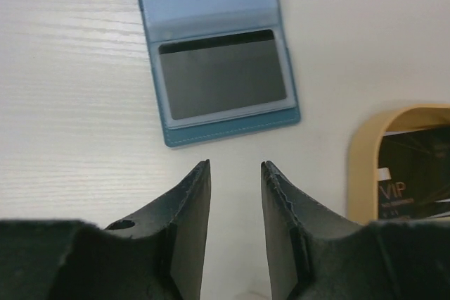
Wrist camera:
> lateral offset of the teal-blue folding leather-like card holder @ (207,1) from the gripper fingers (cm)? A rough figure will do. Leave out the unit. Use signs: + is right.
-2
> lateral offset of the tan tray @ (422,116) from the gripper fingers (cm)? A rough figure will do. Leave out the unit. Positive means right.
14
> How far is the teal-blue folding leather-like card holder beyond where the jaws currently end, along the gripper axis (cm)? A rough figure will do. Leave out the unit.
13
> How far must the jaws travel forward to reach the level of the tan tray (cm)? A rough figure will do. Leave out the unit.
7
